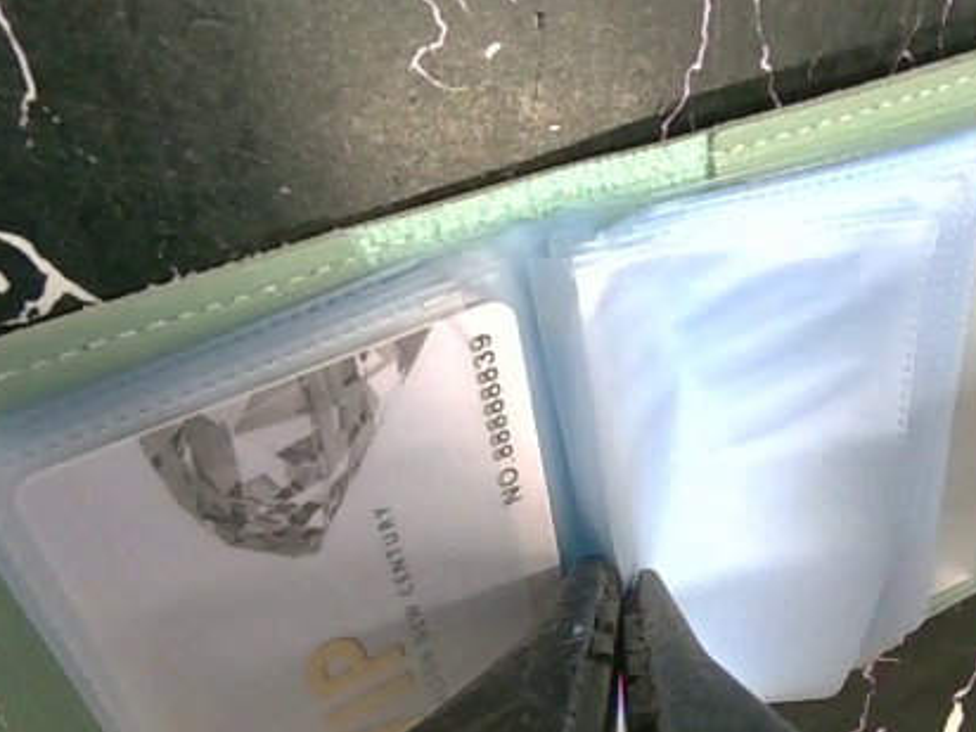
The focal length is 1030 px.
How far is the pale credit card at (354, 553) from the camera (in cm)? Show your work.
True span ≈ 5.6 cm
Edge pixels: (73, 659), (546, 482)
Span in pixels = √((546 - 73)² + (659 - 482)²) = 505 px
Depth = focal length × true span / span in pixels = 1030 × 5.6 / 505 = 11.4 cm
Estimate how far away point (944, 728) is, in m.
0.230
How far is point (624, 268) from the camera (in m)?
0.118
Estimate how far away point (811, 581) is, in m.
0.163
